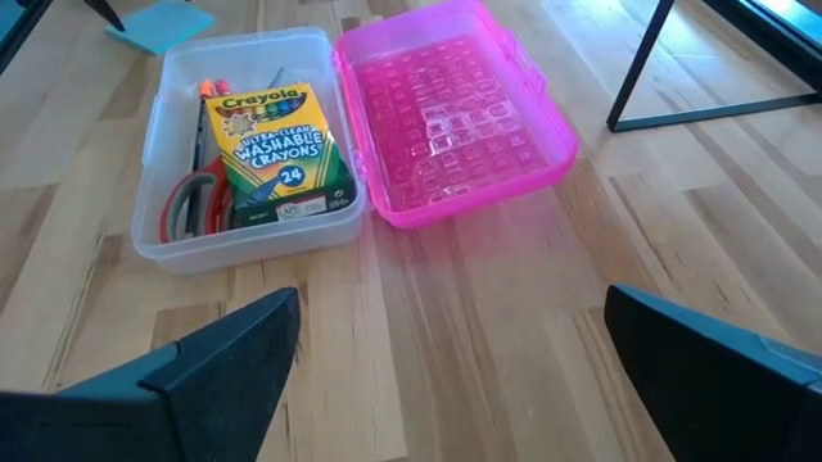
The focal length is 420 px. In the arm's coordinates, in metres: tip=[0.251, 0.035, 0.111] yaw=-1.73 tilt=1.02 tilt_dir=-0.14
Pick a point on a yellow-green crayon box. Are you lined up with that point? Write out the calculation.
Yellow-green crayon box: at (287, 171)
Going straight down, the gripper lands at: (445, 424)
Gap right in the picture ≈ -0.093 m
Gap up in the picture ≈ 0.131 m
Picture right, in the arm's axes = (cos(yaw), sin(yaw)) = (cos(-1.73), sin(-1.73)) = (-0.159, -0.987)
Picture up, in the arm's axes = (-sin(yaw), cos(yaw)) = (0.987, -0.159)
Move = gap right × picture right + gap up × picture up = -0.093 × (-0.159, -0.987) + 0.131 × (0.987, -0.159) = (0.144, 0.071) m
Target = tip + move = (0.251, 0.035) + (0.144, 0.071) = (0.395, 0.106) m
Length of the move = √(0.144² + 0.071²) = 0.161 m
Lined up (within 0.02 m)? 0.161 ≥ 0.02, so no
